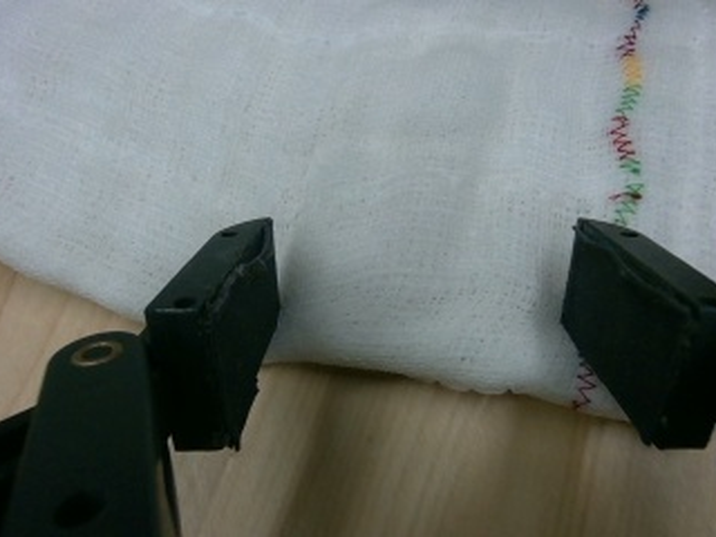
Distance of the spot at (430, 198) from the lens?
Looks like 11.4 cm.
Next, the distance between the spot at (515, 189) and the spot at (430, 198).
Just about 2.0 cm.
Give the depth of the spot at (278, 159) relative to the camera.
Its depth is about 12.6 cm.
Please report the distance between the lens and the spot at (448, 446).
9.7 cm from the camera.
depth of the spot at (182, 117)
Somewhere near 13.2 cm.
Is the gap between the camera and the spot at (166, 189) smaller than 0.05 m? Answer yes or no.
No.
